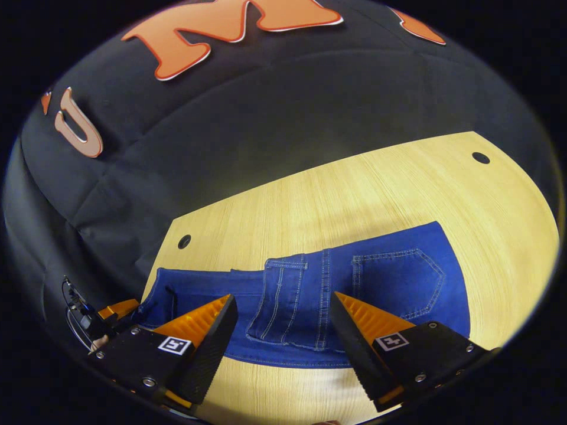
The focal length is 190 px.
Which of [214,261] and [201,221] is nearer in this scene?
[214,261]

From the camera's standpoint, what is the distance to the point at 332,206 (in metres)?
0.37

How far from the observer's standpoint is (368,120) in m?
0.34

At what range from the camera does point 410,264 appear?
0.18 meters

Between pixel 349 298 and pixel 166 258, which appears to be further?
pixel 166 258

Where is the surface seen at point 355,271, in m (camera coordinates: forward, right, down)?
(0.204, 0.086, 0.079)

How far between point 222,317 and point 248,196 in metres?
0.44

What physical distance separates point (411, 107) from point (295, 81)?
0.27m

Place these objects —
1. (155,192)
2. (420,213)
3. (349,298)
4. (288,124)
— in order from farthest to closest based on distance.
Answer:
1. (155,192)
2. (288,124)
3. (420,213)
4. (349,298)

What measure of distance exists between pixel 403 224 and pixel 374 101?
0.28 metres

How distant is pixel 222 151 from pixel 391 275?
43.0 centimetres

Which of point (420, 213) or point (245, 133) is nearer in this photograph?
point (420, 213)

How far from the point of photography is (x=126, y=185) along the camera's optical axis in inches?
17.64

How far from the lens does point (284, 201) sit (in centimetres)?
43.7

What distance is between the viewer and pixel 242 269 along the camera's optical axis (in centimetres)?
35.1

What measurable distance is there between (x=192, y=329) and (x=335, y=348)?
0.15 meters

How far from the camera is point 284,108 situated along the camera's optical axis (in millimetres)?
325

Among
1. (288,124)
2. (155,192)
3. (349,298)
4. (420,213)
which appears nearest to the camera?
(349,298)

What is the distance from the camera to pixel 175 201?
21.72 inches

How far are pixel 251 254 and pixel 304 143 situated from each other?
299 mm

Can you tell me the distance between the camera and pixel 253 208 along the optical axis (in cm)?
47.3

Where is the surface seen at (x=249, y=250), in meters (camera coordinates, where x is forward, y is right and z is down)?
(0.378, -0.070, 0.089)

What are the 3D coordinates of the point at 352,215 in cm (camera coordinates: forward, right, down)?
(32.9, 12.6, 0.6)
